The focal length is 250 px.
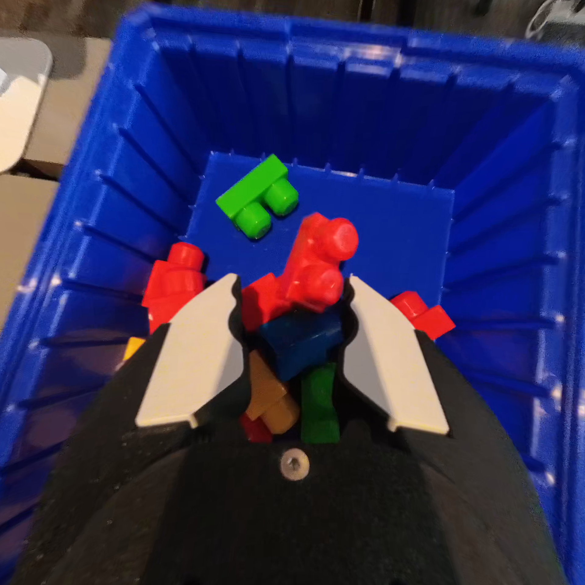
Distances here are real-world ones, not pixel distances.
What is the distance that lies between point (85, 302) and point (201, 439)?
132mm

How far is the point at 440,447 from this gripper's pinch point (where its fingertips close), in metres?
0.10

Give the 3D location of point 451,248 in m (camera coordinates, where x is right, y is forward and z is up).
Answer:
(0.136, 0.210, 0.038)

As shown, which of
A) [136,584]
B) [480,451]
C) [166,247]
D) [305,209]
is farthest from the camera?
[305,209]

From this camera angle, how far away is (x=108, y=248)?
0.15 m

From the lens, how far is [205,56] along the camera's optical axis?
15.7 centimetres

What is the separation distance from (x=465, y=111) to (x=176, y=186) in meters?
0.21

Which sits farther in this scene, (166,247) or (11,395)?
(166,247)

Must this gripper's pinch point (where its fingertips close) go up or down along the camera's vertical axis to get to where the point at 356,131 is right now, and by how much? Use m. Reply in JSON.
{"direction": "up", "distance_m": 0.115}

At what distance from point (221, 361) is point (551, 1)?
6.336 ft

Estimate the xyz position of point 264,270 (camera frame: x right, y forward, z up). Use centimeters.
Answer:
(-2.5, 22.2, 2.0)

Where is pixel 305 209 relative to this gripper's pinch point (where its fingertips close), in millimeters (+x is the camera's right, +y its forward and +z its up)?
(11, 85, 69)

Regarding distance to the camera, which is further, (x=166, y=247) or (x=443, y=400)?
(x=166, y=247)

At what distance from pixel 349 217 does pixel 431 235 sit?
0.245 feet

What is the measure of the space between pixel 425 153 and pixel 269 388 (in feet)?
0.70

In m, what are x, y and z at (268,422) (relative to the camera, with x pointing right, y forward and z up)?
(-0.017, 0.173, -0.091)

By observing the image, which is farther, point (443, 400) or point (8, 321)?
point (8, 321)

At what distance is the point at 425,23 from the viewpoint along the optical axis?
1.15 metres

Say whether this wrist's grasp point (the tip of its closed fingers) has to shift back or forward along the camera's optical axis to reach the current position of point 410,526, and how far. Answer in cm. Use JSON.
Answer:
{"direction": "back", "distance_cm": 10.2}

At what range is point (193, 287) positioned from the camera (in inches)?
6.43

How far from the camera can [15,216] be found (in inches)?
9.79

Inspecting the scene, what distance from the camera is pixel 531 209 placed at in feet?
0.46

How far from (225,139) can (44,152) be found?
8.06 inches

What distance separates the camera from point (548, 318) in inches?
4.60

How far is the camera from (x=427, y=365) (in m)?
0.08

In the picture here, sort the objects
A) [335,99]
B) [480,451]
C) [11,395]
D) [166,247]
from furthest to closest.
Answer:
[166,247]
[335,99]
[11,395]
[480,451]

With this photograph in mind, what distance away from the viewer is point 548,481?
0.10 m
